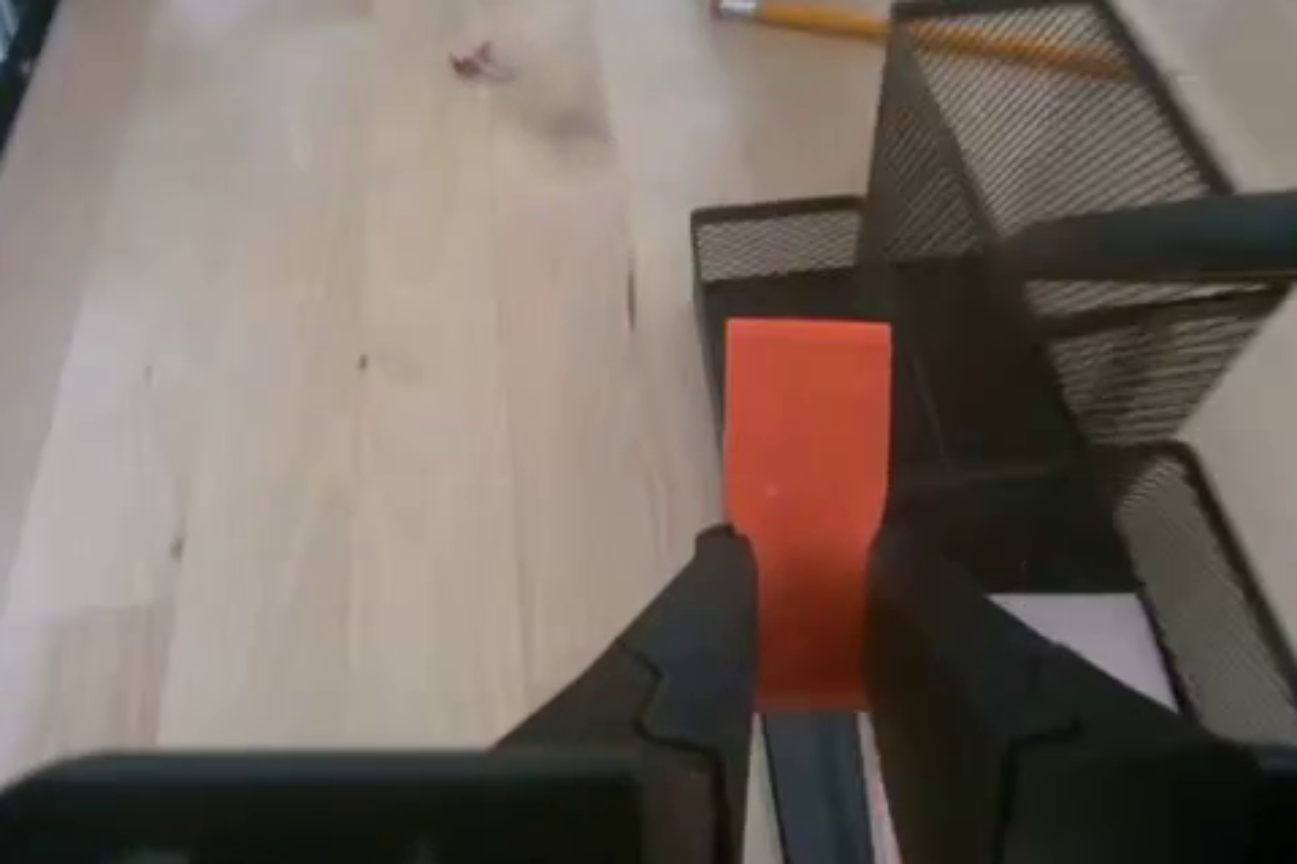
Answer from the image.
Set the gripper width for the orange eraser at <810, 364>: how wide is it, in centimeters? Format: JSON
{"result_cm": 1.7}
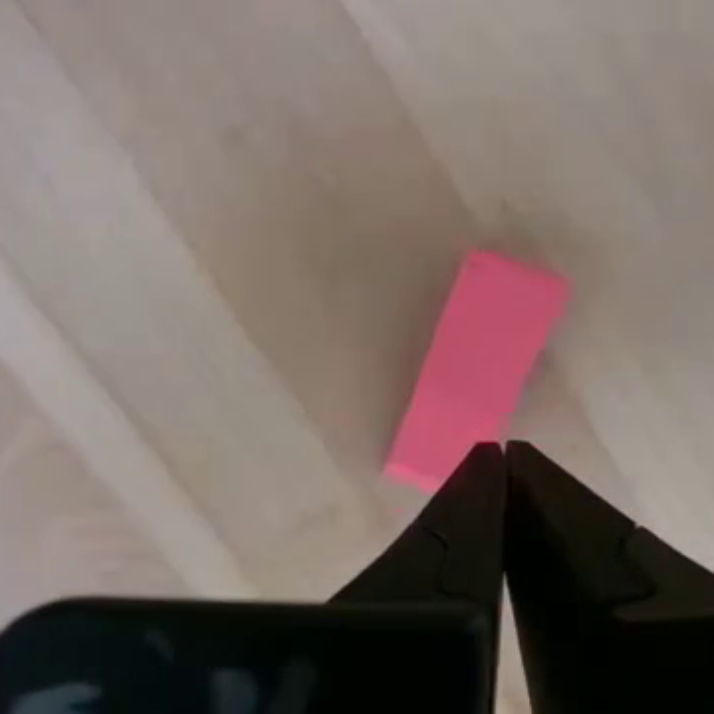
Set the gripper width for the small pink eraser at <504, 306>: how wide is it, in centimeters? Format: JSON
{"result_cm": 1.9}
